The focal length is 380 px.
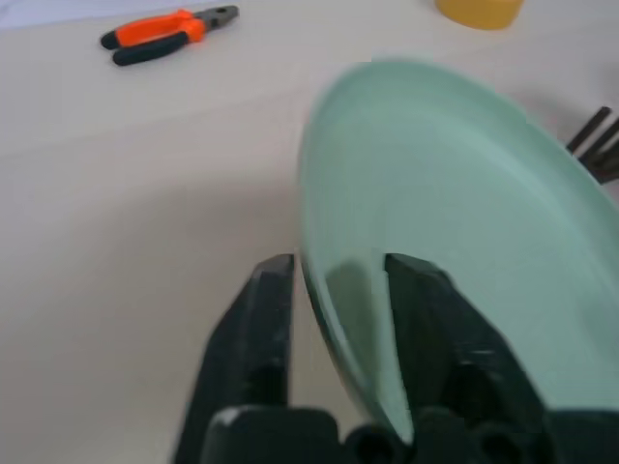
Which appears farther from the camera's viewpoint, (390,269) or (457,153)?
(457,153)

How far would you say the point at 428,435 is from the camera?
59mm

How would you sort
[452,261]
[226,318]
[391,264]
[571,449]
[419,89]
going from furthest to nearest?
[419,89] > [452,261] > [391,264] > [226,318] > [571,449]

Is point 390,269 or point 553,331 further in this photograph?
point 553,331

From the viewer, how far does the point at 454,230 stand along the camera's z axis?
0.529ft

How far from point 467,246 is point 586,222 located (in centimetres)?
9.1

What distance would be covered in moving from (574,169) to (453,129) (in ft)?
0.25

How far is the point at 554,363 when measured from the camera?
155 mm

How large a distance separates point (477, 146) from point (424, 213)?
6.7cm

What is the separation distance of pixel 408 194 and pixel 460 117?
2.65 inches

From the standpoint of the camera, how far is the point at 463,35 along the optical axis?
46.8 cm

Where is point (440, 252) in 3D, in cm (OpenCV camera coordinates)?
(5.1, 0.7, 14.9)

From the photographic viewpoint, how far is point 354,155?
15.1 centimetres

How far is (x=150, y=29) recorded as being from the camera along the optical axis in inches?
14.58

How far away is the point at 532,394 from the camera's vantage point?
2.75 inches

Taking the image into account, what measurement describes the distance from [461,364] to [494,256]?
0.11 m

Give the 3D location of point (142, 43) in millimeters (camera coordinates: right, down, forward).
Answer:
(-159, -182, 357)

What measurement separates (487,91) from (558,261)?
95mm

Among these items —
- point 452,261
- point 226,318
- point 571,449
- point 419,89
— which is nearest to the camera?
point 571,449

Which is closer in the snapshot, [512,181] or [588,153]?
[512,181]

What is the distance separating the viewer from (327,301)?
9.0 centimetres

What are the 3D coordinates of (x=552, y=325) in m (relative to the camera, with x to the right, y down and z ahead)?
(0.107, 0.040, 0.166)

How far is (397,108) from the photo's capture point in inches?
6.89
